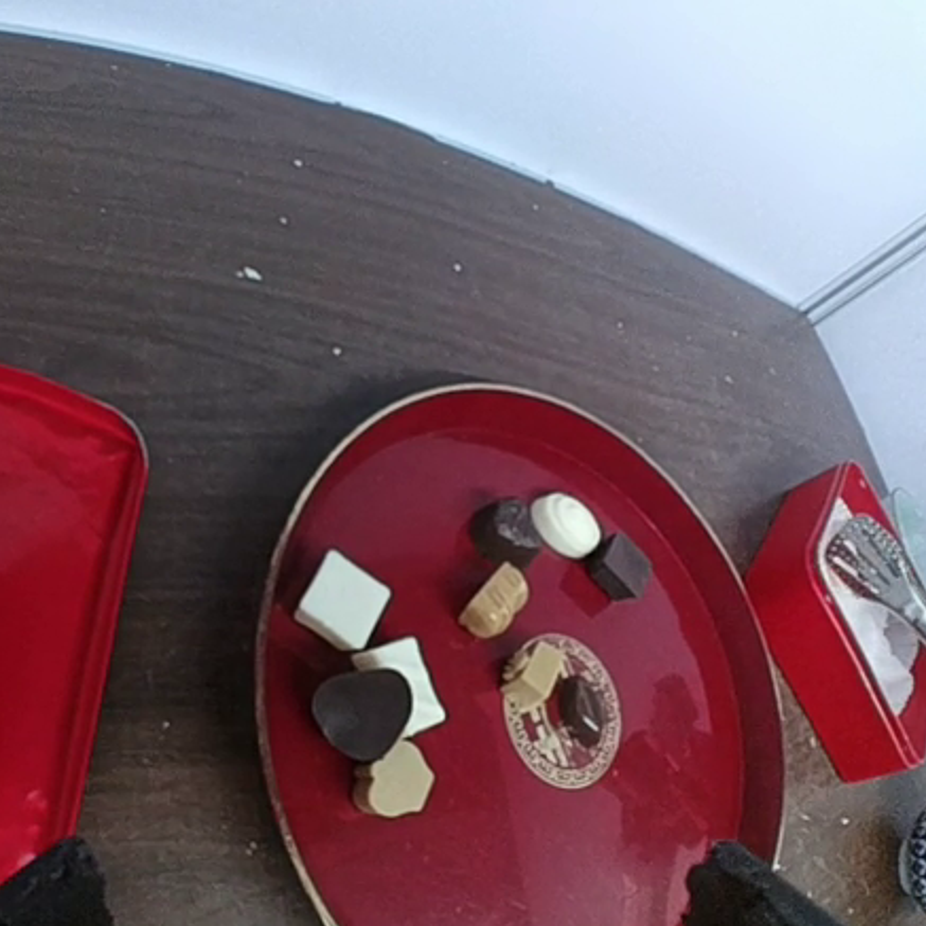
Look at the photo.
**Which way, right or left, is the correct direction to pan the camera to centre the red box at x=869, y=742?**
right

**Is the strip of image to the left of the red box at x=869, y=742 wider than the strip to its right?**
yes

